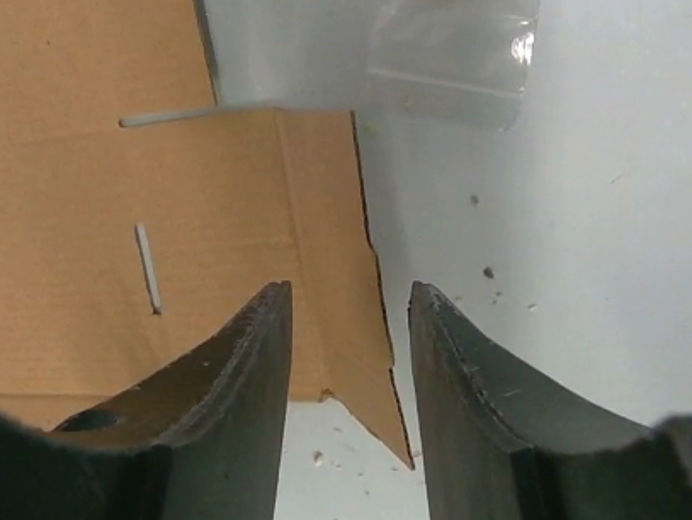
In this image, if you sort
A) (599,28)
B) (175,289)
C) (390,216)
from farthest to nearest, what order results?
(175,289)
(390,216)
(599,28)

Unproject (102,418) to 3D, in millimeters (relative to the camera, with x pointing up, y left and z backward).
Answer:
(-18, 28, -77)

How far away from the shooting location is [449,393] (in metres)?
0.088

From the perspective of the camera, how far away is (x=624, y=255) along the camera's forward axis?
0.166 meters

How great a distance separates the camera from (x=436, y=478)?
0.330 ft

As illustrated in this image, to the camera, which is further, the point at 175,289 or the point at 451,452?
the point at 175,289

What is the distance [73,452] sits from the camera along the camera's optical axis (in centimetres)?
4.2

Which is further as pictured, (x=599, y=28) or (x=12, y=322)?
(x=12, y=322)

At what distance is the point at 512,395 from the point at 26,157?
18.5 centimetres

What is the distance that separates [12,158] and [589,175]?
0.581 ft

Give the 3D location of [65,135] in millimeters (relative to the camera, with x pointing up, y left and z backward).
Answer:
(39, 87, -206)

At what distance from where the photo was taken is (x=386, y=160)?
178 millimetres

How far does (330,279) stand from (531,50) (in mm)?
82

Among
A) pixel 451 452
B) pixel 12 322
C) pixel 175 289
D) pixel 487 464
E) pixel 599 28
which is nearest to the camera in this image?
pixel 487 464

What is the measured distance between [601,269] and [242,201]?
0.329ft

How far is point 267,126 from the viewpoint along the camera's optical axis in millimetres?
185

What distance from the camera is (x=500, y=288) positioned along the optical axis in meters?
0.179

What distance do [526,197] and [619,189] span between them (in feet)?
0.074

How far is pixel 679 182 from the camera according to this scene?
0.515 feet

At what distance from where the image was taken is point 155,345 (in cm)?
21.9

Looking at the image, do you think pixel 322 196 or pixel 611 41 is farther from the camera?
pixel 322 196

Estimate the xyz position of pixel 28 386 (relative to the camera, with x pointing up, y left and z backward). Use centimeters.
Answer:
(-4.5, 11.5, -24.3)

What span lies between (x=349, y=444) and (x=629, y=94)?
0.424ft
